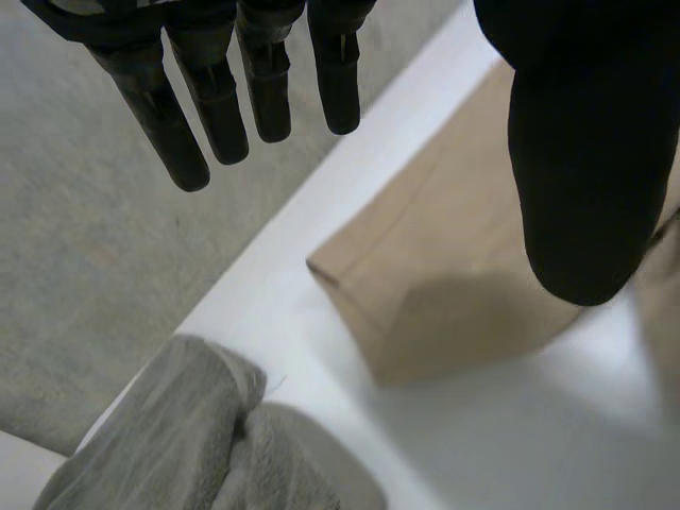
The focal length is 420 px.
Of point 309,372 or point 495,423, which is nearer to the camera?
point 495,423

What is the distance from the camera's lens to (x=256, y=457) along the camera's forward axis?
257 mm

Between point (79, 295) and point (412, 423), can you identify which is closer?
point (412, 423)

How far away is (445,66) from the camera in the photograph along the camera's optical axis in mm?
551

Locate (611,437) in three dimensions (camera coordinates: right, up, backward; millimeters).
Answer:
(103, -68, -158)

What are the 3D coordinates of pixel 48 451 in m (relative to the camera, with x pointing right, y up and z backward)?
(-0.408, -0.269, -0.577)

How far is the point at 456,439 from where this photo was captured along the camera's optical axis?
7.83 inches

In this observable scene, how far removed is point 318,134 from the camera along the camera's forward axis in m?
0.658

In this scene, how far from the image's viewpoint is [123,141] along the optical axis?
1.805ft

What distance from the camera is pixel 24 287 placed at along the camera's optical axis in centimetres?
53.9

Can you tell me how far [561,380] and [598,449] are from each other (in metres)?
0.032

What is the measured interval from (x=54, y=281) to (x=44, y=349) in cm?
9.7

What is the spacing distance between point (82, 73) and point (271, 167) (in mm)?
265

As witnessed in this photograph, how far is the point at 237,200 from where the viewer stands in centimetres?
62.8

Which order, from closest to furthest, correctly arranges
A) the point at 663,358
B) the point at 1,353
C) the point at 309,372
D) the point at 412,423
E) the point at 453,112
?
the point at 663,358 < the point at 412,423 < the point at 309,372 < the point at 453,112 < the point at 1,353

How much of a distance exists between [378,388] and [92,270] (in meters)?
0.483

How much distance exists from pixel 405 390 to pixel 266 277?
29.4 centimetres

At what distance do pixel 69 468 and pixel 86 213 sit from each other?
0.313m

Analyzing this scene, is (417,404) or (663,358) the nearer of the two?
(663,358)

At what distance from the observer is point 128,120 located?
21.53 inches

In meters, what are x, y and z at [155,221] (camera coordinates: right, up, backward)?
(-0.262, 0.052, -0.587)

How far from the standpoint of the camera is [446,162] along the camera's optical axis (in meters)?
0.373

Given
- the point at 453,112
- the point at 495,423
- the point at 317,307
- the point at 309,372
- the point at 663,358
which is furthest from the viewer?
the point at 453,112
